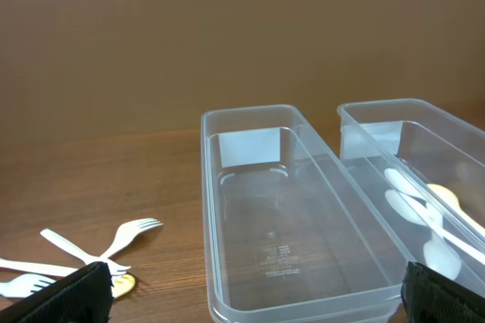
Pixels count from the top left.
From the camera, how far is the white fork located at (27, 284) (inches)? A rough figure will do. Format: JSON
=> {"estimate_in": 11}
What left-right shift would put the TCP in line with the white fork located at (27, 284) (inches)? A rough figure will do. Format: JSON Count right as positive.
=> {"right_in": -9}
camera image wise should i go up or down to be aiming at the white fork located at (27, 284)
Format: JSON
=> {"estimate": "down"}
